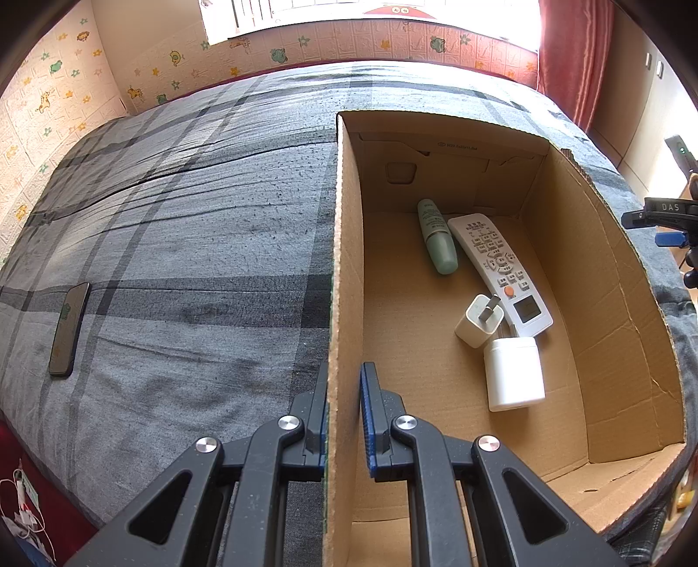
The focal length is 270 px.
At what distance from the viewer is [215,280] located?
251mm

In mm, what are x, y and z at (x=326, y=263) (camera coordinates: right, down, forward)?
(-17, -35, 247)

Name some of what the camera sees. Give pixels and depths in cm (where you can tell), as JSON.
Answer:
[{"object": "dark phone", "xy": [67, 329]}, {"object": "white charger plug", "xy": [477, 320], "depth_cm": 17.5}, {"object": "white remote control", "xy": [501, 271], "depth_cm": 20.5}, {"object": "green tube", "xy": [436, 237], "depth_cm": 22.4}, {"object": "white jar", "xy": [515, 374], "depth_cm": 15.4}, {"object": "cardboard box", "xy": [344, 271], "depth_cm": 10.9}]

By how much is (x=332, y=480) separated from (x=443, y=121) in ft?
0.834

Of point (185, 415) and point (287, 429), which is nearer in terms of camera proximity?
point (287, 429)

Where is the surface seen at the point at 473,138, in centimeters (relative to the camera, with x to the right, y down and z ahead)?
(11.9, -14.9, 19.2)

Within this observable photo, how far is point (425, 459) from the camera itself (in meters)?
0.062

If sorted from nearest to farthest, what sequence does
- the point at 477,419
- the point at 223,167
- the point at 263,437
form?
the point at 263,437 < the point at 477,419 < the point at 223,167

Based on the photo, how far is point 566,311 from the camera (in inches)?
7.59

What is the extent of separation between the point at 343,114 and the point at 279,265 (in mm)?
151

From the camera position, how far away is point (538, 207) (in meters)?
0.222

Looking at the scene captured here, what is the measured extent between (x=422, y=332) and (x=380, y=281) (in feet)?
0.187

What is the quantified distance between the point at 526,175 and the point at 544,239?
0.071 meters

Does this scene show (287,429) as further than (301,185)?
No

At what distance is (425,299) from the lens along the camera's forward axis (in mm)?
217

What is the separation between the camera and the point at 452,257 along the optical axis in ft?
0.706

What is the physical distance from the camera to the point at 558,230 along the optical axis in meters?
0.197

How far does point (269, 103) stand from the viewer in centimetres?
48.4
